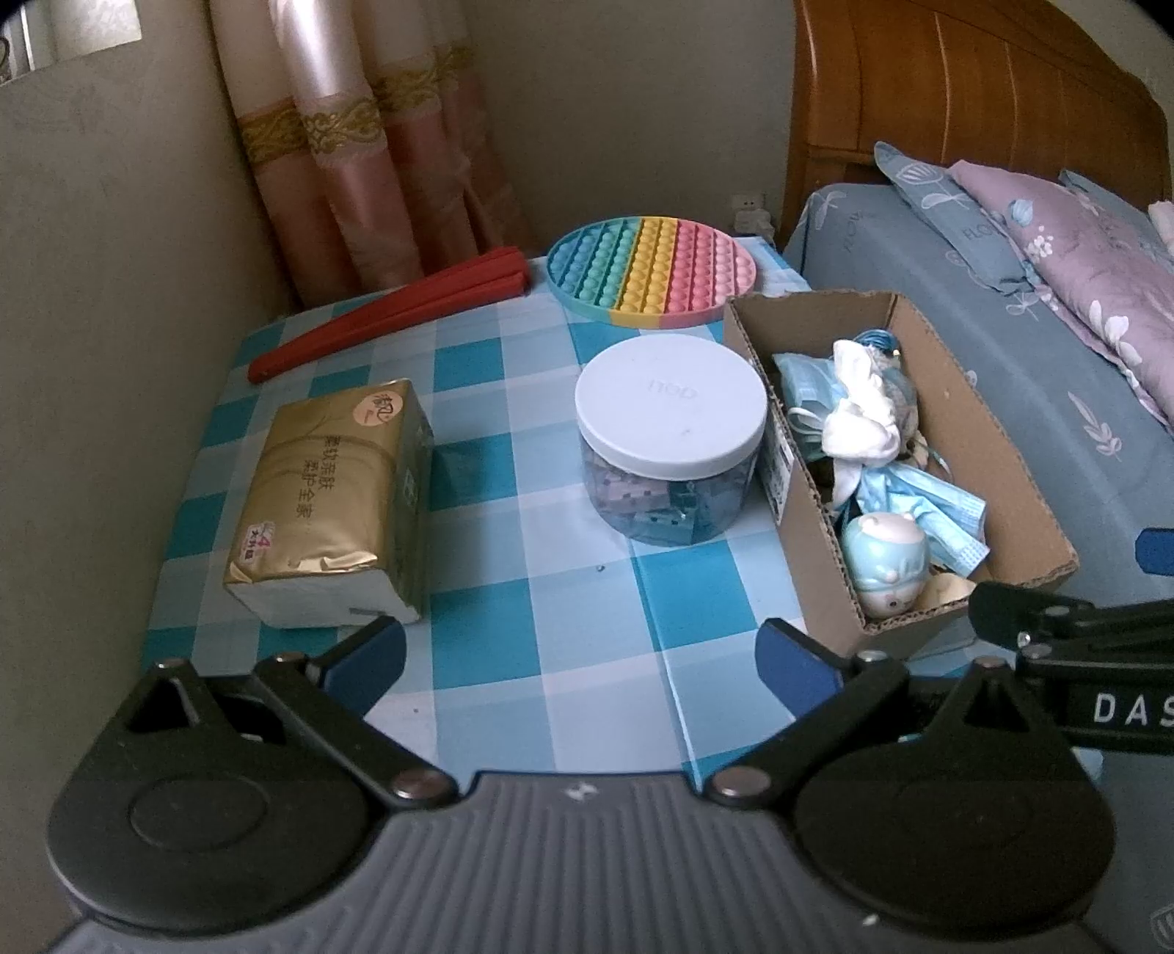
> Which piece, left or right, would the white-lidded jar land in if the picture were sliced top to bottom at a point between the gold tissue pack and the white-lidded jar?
right
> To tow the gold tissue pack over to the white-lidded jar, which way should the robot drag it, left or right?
right
